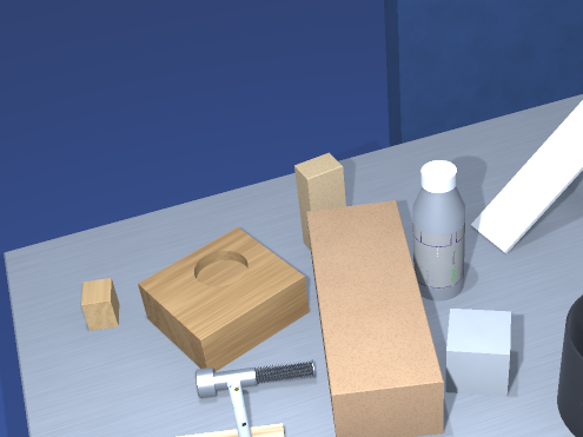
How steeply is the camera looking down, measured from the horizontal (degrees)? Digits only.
37
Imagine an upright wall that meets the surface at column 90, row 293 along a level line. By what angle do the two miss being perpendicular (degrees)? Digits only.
0
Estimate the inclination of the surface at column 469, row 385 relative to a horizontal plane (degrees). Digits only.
90
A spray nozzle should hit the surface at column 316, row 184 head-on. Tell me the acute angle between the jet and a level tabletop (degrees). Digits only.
0
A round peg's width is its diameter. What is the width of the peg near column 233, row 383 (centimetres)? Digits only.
1.0
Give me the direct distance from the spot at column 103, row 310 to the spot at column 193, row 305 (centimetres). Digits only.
9.8
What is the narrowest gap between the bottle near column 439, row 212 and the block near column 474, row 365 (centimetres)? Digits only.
6.2
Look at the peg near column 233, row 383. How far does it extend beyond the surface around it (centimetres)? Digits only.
6.8
